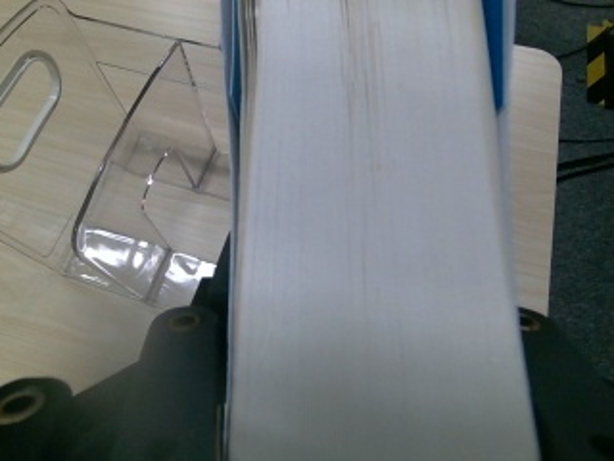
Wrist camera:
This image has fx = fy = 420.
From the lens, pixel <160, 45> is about 10.1 in away.
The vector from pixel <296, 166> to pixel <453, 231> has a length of 1.1 in.
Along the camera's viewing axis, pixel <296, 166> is 2.9 in out.
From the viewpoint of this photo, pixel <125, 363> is 11.7 in away.
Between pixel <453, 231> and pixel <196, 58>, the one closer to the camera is pixel <453, 231>.
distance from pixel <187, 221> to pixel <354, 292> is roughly 11.5 in
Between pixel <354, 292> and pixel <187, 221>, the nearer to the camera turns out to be pixel <354, 292>.
